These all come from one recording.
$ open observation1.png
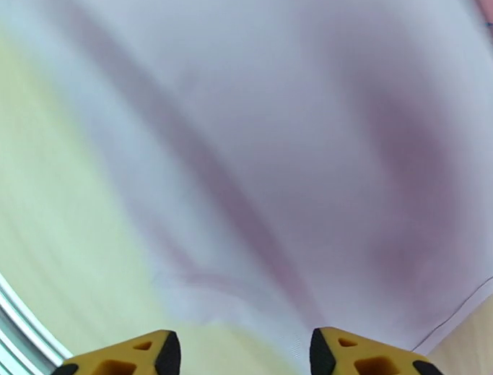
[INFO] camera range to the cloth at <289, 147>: 17cm
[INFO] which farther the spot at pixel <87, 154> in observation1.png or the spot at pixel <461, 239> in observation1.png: The spot at pixel <461, 239> in observation1.png
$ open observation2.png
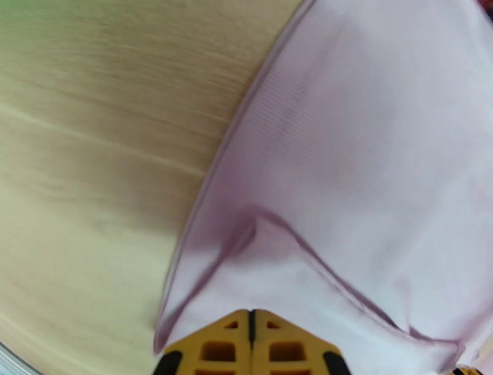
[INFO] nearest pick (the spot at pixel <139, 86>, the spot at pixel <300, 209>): The spot at pixel <139, 86>
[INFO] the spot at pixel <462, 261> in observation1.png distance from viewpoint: 21cm
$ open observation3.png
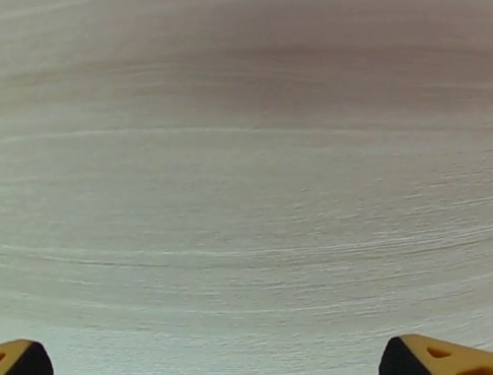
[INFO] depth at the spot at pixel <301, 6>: 30cm
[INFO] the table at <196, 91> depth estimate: 29cm
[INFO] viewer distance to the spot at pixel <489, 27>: 29cm
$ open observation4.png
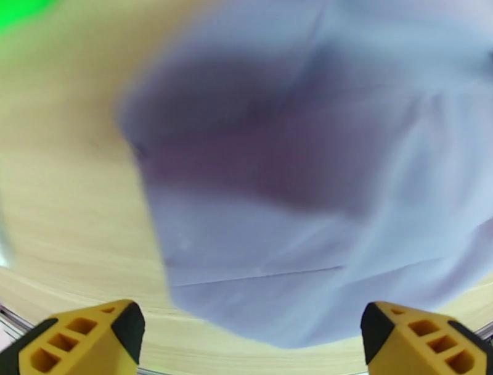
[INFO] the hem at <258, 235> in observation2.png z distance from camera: 12cm
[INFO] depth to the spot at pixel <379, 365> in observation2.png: 17cm
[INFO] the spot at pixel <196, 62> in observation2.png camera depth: 9cm
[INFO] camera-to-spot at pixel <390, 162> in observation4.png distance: 16cm
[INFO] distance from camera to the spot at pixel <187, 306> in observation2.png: 12cm
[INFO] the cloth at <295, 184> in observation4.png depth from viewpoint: 16cm
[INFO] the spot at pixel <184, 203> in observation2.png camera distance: 11cm
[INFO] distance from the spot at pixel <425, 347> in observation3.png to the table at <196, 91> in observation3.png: 24cm
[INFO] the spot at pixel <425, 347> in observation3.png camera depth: 9cm
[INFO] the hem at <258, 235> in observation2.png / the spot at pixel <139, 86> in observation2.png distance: 8cm
